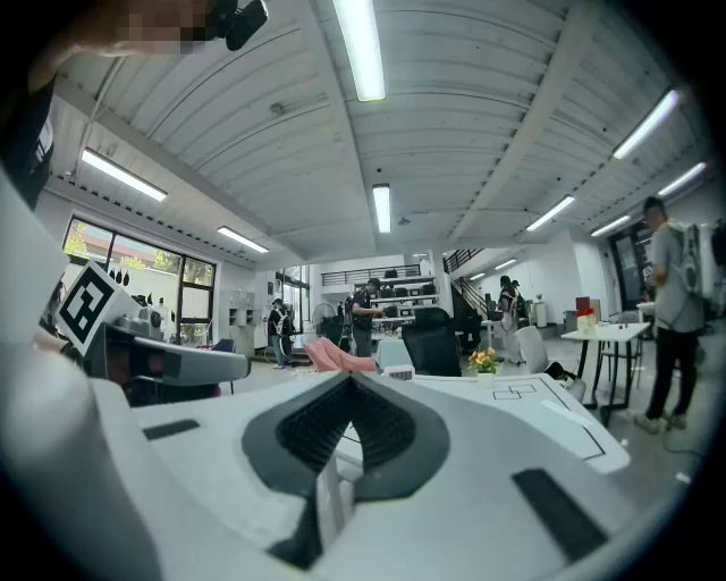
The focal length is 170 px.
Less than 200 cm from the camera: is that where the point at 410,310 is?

nope

